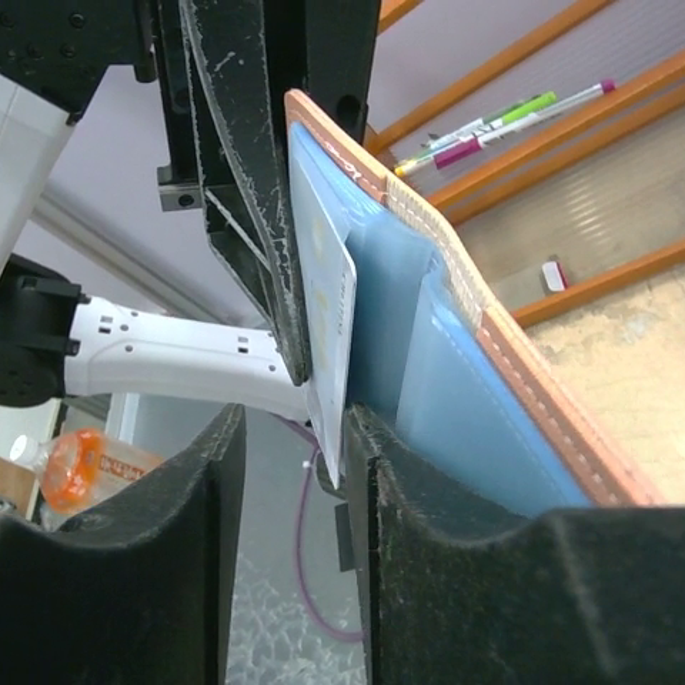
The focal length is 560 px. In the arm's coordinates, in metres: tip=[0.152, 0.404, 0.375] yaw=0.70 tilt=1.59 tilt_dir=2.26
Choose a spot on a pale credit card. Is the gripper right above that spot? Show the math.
Pale credit card: pixel (326, 321)
Spot straight below the gripper: (642, 647)
Gap right in the image ≈ 0.019 m, ignoring height (the point only appears left of the landing spot because of the viewpoint)
Gap up in the image ≈ 0.016 m
Image right, in the arm's axes = (cos(yaw), sin(yaw)) = (cos(0.70), sin(0.70)) = (0.765, 0.644)
Image up, in the arm's axes = (-sin(yaw), cos(yaw)) = (-0.644, 0.765)
Move = gap right × image right + gap up × image up = 0.019 × (0.765, 0.644) + 0.016 × (-0.644, 0.765) = (0.004, 0.024) m
Goal = tip + move = (0.152, 0.404) + (0.004, 0.024) = (0.156, 0.428) m
Distance to move = √(0.004² + 0.024²) = 0.024 m
Lined up (within 0.02 m)? 0.024 ≥ 0.02, so no
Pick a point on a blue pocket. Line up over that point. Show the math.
Blue pocket: pixel (460, 386)
Spot straight below the gripper: (642, 647)
Gap right in the image ≈ 0.052 m, ignoring height (the point only appears left of the landing spot because of the viewpoint)
Gap up in the image ≈ -0.024 m, ignoring height (the point only appears above the landing spot because of the viewpoint)
Image right, in the arm's axes = (cos(yaw), sin(yaw)) = (cos(0.70), sin(0.70)) = (0.765, 0.644)
Image up, in the arm's axes = (-sin(yaw), cos(yaw)) = (-0.644, 0.765)
Move = gap right × image right + gap up × image up = 0.052 × (0.765, 0.644) + (-0.024) × (-0.644, 0.765) = (0.055, 0.015) m
Goal = tip + move = (0.152, 0.404) + (0.055, 0.015) = (0.207, 0.419) m
Distance to move = √(0.055² + 0.015²) = 0.057 m
Lined up to begin with (within 0.02 m)? 0.057 ≥ 0.02, so no
